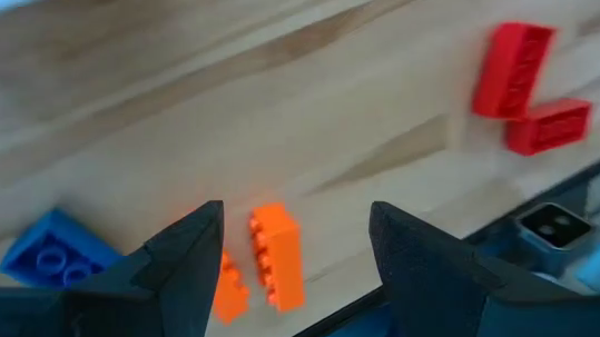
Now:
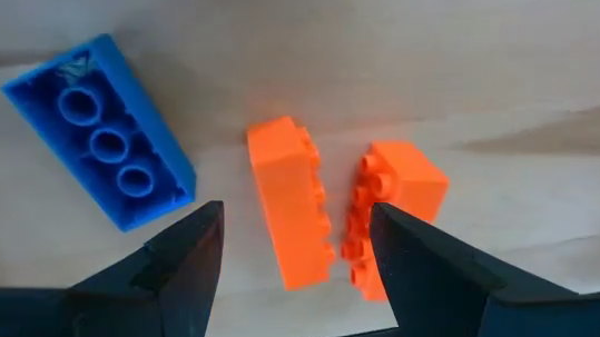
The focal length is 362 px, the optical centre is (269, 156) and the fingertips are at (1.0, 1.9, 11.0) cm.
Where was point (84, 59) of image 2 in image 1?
[47, 232]
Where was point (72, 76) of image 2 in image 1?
[41, 243]
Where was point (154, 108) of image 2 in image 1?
[101, 242]
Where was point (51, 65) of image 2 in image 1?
[28, 243]
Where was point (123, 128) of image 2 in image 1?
[81, 264]
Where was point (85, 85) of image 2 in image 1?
[50, 247]
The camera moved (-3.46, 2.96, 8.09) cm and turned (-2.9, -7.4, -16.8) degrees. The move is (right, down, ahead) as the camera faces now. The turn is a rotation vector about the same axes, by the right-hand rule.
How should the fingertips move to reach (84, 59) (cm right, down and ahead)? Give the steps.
Match in image 1: (47, 232)
Lens distortion: small
Without the rotation = (47, 232) rotated by (2.9, 7.4, 16.8) degrees = (99, 153)
Parallax in y = 153 − 59 = 94 px
Pixels from centre = 153 − 156 = -3 px
Depth = (focal length × move down − pixels from centre × move ahead) ÷ parallax = (362 × 2.96 − (-3) × 8.09) ÷ 94 = (1071.52 − (-24.27)) ÷ 94 = 1095.79 ÷ 94 = 11.7 cm
Right of the camera = (x − centre x) × depth ÷ focal length = (84 − 269) × 11.7 ÷ 362 = -6.0 cm
Down from the camera = (y − centre y) × depth ÷ focal length = (59 − 156) × 11.7 ÷ 362 = -3.1 cm
Offset = (right, down, depth) − fingertips = (-6.0, -3.1, 11.7) − (1.0, 1.9, 11.0) = (-7.0, -5.0, 0.7) cm
Would the fingertips close on that exact spot? no
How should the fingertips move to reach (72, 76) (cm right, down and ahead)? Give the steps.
Match in image 1: (41, 243)
Lens distortion: small
Without the rotation = (41, 243) rotated by (2.9, 7.4, 16.8) degrees = (91, 161)
Parallax in y = 161 − 76 = 85 px
Pixels from centre = 161 − 156 = 5 px
Depth = (focal length × move down − pixels from centre × move ahead) ÷ parallax = (362 × 2.96 − 5 × 8.09) ÷ 85 = (1071.52 − 40.45) ÷ 85 = 1031.07 ÷ 85 = 12.1 cm
Right of the camera = (x − centre x) × depth ÷ focal length = (72 − 269) × 12.1 ÷ 362 = -6.6 cm
Down from the camera = (y − centre y) × depth ÷ focal length = (76 − 156) × 12.1 ÷ 362 = -2.7 cm
Offset = (right, down, depth) − fingertips = (-6.6, -2.7, 12.1) − (1.0, 1.9, 11.0) = (-7.6, -4.6, 1.1) cm
Would the fingertips close on that exact spot? no
